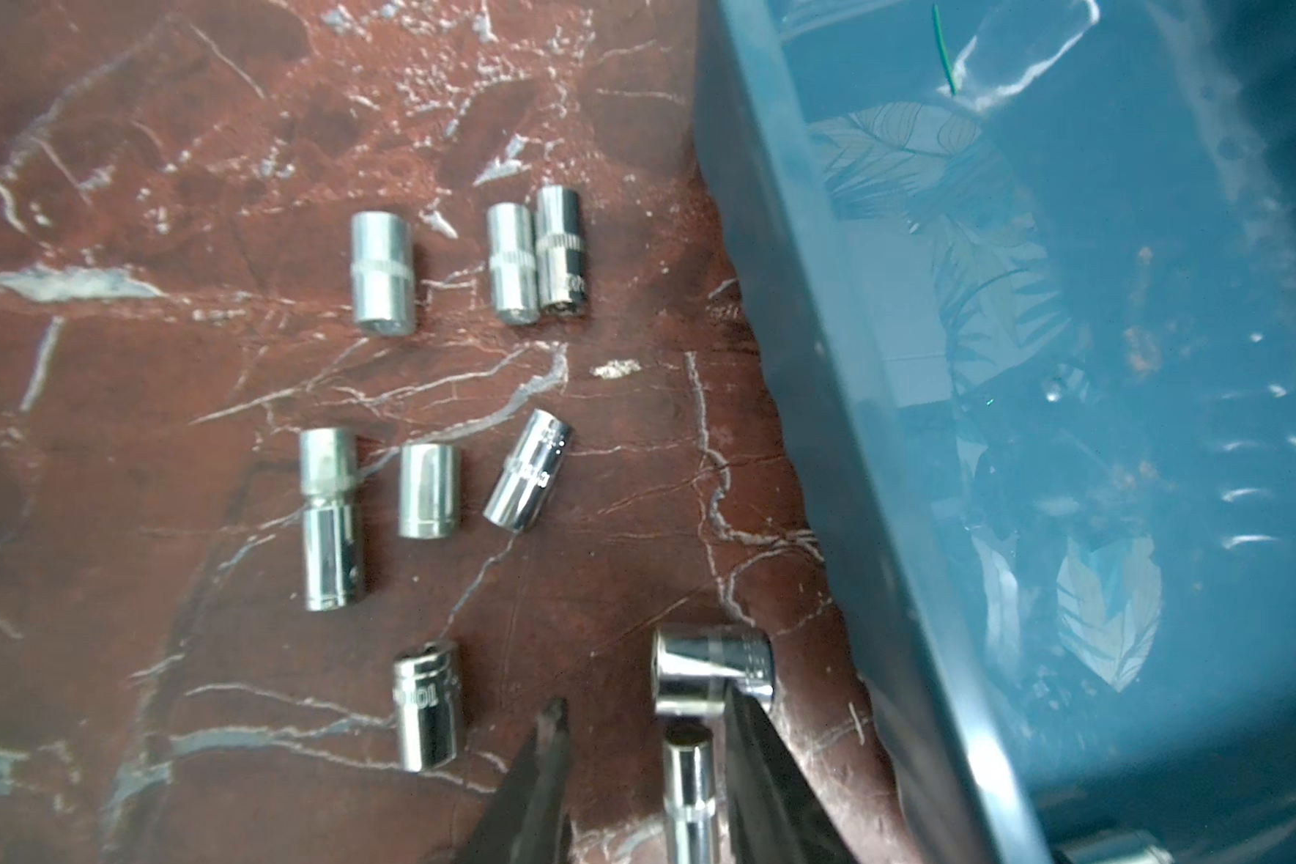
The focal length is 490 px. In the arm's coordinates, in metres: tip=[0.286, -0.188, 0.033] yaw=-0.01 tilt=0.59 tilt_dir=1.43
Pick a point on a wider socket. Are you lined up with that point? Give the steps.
Wider socket: at (709, 669)
Spot straight below the gripper: (644, 683)
Error right in the image ~ 0.014 m
Error up in the image ~ 0.003 m
Image right, in the arm's axes = (cos(yaw), sin(yaw)) = (cos(-0.01), sin(-0.01)) = (1.000, -0.010)
Image up, in the arm's axes = (-sin(yaw), cos(yaw)) = (0.010, 1.000)
Move = error right * image right + error up * image up = 0.014 * (1.000, -0.010) + 0.003 * (0.010, 1.000) = (0.014, 0.003) m
Target = tip + move = (0.286, -0.188) + (0.014, 0.003) = (0.300, -0.185) m
Distance to move = sqrt(0.014**2 + 0.003**2) = 0.014 m
Lined up (within 0.02 m)? 0.014 < 0.02, so yes
